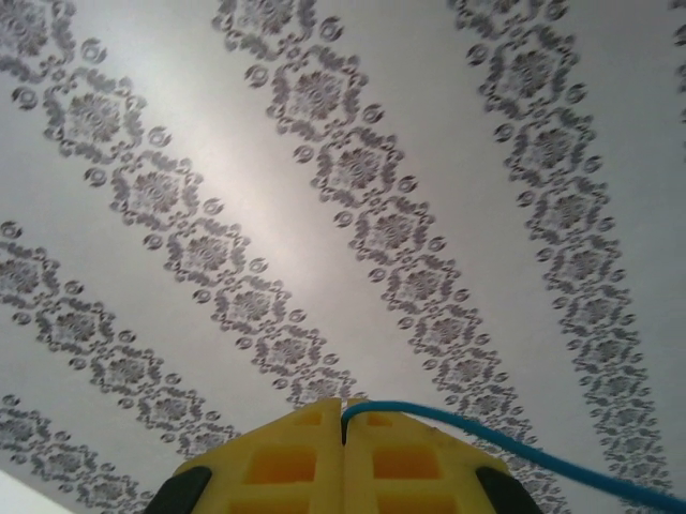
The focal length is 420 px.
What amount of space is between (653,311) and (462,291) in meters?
0.20

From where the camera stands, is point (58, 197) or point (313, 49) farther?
point (58, 197)

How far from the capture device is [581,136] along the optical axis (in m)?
0.32

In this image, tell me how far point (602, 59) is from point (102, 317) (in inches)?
16.93

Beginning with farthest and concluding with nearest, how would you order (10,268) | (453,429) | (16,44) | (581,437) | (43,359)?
1. (581,437)
2. (453,429)
3. (43,359)
4. (10,268)
5. (16,44)

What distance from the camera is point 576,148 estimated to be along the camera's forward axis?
0.32 meters

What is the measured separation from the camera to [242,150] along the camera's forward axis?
29.6cm

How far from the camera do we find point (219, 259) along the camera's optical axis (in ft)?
1.10

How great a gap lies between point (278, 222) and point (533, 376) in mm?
312

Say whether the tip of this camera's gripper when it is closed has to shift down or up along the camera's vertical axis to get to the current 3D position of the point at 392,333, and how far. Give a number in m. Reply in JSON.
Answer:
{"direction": "down", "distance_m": 0.031}

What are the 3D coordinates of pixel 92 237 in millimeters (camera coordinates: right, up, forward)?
(-189, 18, 315)

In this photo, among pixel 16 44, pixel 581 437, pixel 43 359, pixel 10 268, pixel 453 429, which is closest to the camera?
pixel 16 44

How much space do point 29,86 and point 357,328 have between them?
0.30m

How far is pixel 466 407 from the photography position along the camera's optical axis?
45.0cm

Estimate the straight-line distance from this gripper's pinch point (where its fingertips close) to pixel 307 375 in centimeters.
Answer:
32.2

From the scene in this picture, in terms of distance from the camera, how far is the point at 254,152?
29.7cm

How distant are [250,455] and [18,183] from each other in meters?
0.32

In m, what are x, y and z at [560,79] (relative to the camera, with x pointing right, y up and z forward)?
(0.152, 0.128, 0.294)

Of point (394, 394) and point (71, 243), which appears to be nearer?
point (71, 243)

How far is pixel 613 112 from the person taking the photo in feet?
1.01

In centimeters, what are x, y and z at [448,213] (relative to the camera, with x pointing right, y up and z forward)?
(8.4, 3.8, 33.7)

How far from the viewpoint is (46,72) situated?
0.851 feet

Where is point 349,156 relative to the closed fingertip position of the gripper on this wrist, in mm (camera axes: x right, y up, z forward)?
(4, 111, 213)

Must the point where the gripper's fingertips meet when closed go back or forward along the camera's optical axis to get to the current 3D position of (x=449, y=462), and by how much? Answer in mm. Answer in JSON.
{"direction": "back", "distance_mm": 28}

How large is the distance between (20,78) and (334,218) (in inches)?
8.71

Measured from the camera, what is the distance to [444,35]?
0.27 meters
